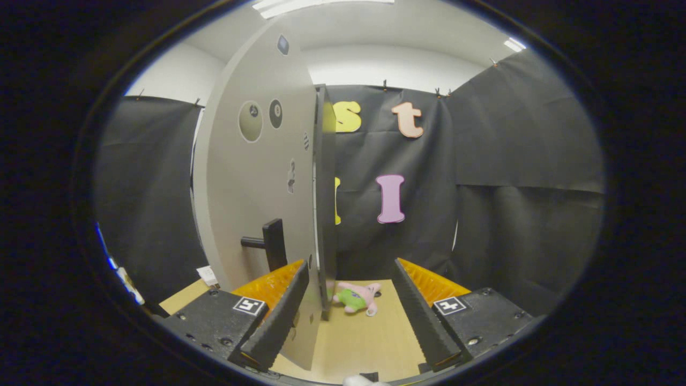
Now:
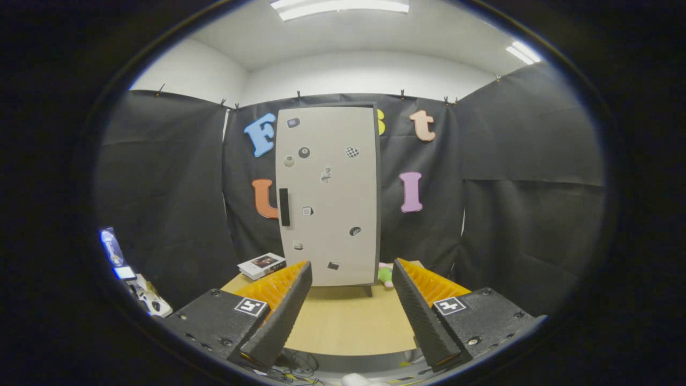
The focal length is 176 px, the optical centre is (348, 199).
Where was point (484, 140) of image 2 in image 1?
[482, 136]
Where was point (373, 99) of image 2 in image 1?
[351, 91]
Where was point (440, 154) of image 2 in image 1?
[429, 154]
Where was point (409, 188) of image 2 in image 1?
[389, 194]
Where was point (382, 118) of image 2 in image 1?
[358, 111]
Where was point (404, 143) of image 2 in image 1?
[384, 140]
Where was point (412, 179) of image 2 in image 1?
[392, 183]
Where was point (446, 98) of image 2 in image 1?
[437, 90]
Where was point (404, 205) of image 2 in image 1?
[382, 215]
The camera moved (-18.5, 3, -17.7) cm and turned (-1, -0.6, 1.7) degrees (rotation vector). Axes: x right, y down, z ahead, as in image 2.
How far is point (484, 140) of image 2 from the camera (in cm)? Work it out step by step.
Same point in image 1: (482, 136)
Lens distortion: too large to triangulate
Depth by eye ~ 84.0 cm
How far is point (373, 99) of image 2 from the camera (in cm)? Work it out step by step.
Same point in image 1: (351, 91)
Lens distortion: too large to triangulate
Depth by eye ~ 110.8 cm
